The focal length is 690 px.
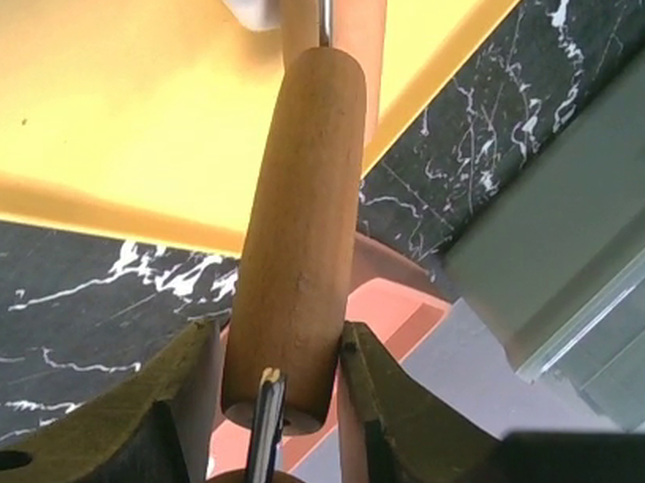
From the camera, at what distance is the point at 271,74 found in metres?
0.247

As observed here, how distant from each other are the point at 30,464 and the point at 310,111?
105 millimetres

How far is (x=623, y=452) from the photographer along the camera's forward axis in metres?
0.033

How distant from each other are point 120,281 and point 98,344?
4.2cm

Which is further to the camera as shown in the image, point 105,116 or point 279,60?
point 279,60

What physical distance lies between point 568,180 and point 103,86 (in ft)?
1.315

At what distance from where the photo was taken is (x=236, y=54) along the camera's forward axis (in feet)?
0.744

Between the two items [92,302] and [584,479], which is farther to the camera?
[92,302]

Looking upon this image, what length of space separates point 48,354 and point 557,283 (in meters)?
0.359

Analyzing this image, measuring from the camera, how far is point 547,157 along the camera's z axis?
527mm

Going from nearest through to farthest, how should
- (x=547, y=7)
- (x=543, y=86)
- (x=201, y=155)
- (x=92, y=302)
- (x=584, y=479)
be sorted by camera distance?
(x=584, y=479) < (x=201, y=155) < (x=92, y=302) < (x=547, y=7) < (x=543, y=86)

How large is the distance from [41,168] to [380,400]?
15.2cm

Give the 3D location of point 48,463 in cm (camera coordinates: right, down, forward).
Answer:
(-2.8, 2.3, 6.9)

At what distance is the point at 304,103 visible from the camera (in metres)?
0.156

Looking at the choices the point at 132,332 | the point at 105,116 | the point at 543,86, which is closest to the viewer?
the point at 105,116

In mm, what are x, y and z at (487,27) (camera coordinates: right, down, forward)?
(73, -95, 307)

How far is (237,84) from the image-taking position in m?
0.238

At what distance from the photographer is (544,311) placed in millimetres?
500

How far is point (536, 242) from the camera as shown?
0.516 metres

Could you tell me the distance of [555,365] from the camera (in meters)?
0.504

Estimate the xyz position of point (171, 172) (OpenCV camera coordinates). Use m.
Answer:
(-0.055, -0.025, 0.249)

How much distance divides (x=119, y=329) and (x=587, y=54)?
0.344m

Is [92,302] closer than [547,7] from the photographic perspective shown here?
Yes
